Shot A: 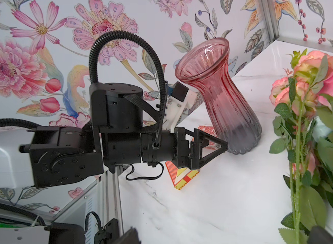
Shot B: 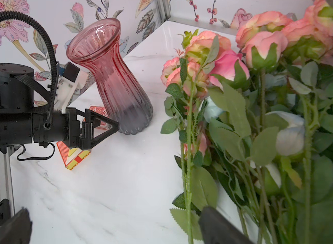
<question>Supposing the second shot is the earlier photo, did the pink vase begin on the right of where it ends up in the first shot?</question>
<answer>no</answer>
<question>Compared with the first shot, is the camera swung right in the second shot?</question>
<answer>yes</answer>
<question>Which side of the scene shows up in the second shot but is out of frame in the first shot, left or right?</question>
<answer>right</answer>
